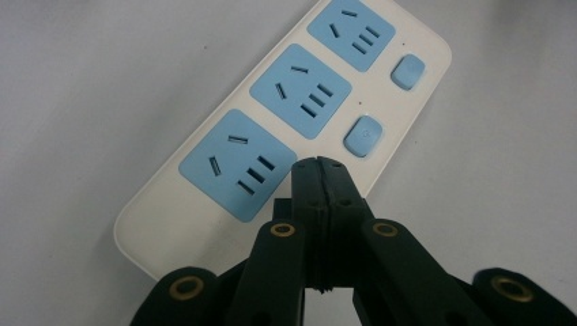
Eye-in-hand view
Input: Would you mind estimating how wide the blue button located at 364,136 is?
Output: 1.2 centimeters
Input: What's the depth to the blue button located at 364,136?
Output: 12.6 centimeters
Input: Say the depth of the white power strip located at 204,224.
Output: 10.9 centimeters
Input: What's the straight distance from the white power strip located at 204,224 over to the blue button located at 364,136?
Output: 7.4 centimeters
